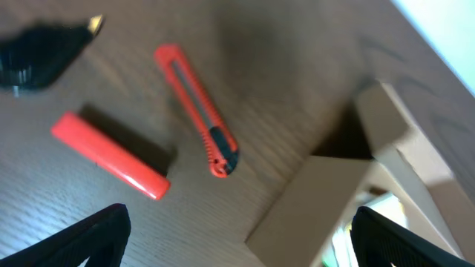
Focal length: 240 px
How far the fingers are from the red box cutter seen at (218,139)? It measures 163 mm.
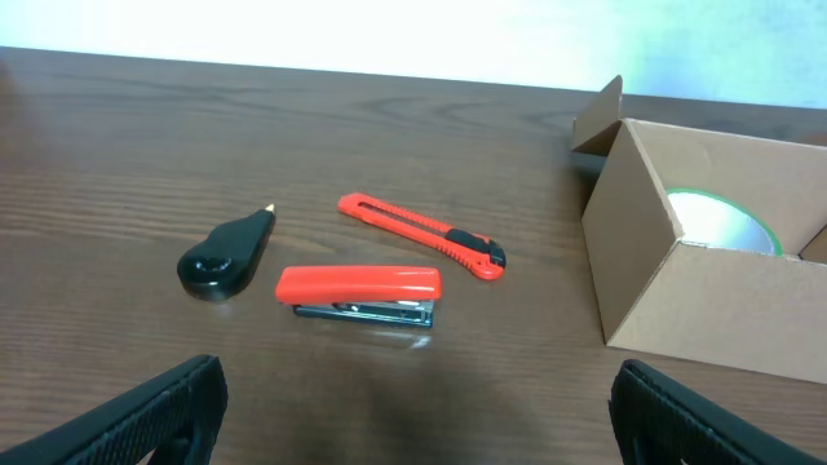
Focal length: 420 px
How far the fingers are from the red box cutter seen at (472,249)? It measures 229 mm.
